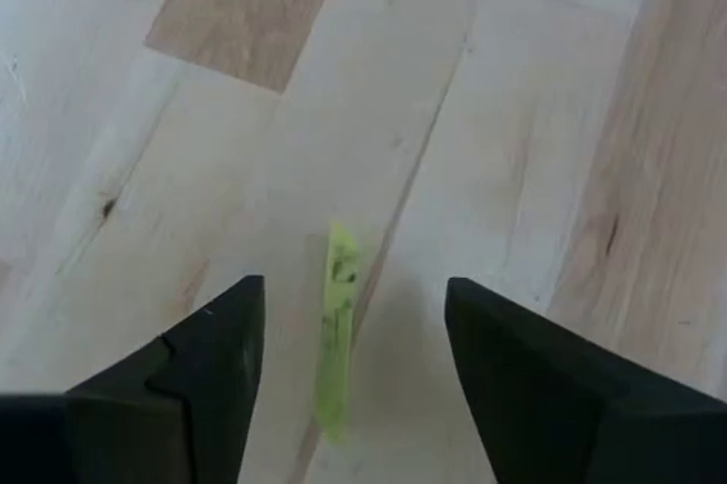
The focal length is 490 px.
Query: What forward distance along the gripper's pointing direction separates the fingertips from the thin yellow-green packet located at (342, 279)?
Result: Approximately 2.1 centimeters.
